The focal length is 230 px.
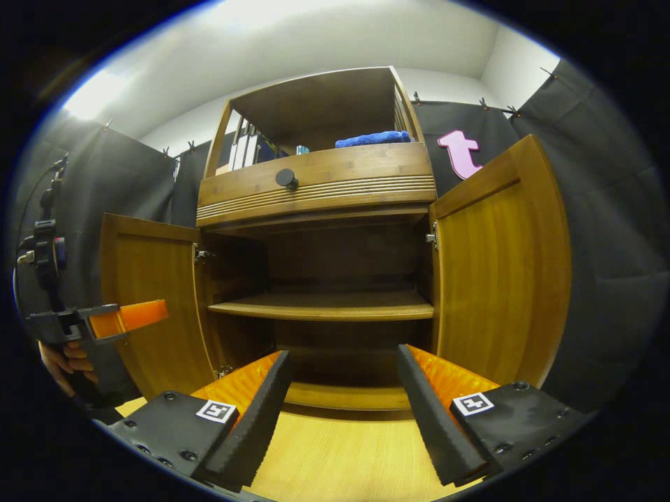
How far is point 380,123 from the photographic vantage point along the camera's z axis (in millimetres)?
786

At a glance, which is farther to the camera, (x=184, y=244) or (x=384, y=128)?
(x=384, y=128)

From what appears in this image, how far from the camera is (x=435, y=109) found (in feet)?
2.571

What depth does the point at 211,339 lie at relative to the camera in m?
0.449

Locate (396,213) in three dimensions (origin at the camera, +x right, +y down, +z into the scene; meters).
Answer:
(0.112, -0.077, 0.387)

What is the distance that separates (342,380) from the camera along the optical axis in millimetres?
539

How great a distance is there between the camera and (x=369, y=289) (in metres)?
0.678

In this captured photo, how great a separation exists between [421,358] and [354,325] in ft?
2.161

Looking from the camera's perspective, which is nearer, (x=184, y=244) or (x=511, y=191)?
(x=511, y=191)

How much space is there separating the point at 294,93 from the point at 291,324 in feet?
3.164

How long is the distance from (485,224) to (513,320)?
0.112 meters

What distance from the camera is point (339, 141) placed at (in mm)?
465

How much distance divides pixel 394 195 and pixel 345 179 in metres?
0.097

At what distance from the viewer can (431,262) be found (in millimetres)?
395

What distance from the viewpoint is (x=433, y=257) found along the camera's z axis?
0.375 m

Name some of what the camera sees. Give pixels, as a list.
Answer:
- pale wooden tabletop [336,460]

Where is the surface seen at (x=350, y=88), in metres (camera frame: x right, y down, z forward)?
(0.050, -0.627, 0.558)

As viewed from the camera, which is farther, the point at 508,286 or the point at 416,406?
the point at 508,286
